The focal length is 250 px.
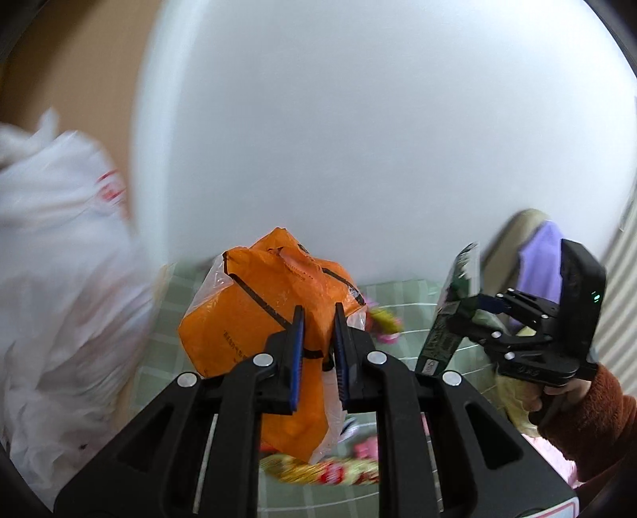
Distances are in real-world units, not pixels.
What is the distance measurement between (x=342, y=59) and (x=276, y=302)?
234 mm

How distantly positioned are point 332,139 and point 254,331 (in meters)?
0.215

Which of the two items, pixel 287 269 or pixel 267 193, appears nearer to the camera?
pixel 287 269

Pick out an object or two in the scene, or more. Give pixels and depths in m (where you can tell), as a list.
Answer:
- green checked tablecloth (414, 302): 0.381 m
- white plastic bag (55, 279)
- carton (445, 318)
- crumpled orange plastic wrapper (254, 314): 0.124 m

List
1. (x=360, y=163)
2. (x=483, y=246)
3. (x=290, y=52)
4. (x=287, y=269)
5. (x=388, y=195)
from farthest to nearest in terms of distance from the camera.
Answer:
(x=483, y=246) > (x=388, y=195) > (x=360, y=163) > (x=290, y=52) > (x=287, y=269)

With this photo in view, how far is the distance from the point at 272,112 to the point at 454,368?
468 millimetres

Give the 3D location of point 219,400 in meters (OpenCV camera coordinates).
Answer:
(-0.030, 0.045, 0.063)

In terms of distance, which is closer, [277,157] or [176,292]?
[277,157]

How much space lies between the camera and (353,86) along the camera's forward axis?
8.19 inches

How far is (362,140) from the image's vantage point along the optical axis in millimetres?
251

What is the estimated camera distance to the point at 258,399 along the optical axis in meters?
0.064

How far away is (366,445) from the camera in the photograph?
0.727ft

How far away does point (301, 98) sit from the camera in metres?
0.211

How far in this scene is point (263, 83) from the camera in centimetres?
19.4

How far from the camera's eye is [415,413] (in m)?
0.052

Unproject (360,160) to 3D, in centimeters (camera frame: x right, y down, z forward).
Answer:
(5.2, -11.2, 26.8)

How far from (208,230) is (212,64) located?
20.2 centimetres

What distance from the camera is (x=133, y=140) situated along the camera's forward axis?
0.161 meters
